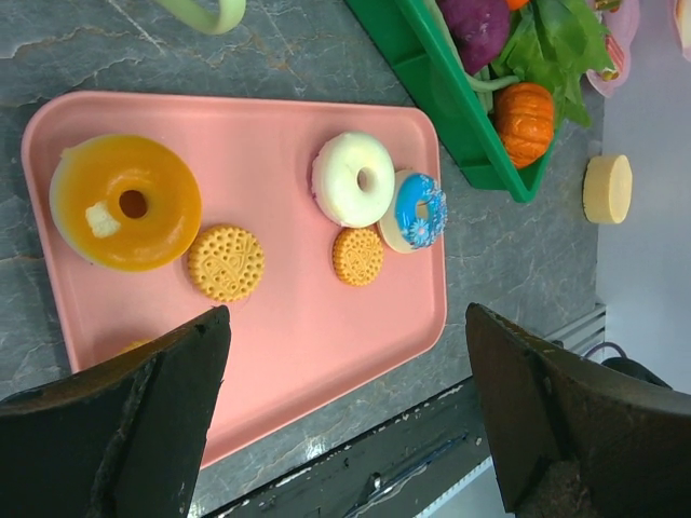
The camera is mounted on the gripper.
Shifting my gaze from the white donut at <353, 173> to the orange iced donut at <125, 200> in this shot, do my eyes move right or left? left
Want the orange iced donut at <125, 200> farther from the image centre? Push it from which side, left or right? right
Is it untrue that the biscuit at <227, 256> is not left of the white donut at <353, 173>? yes
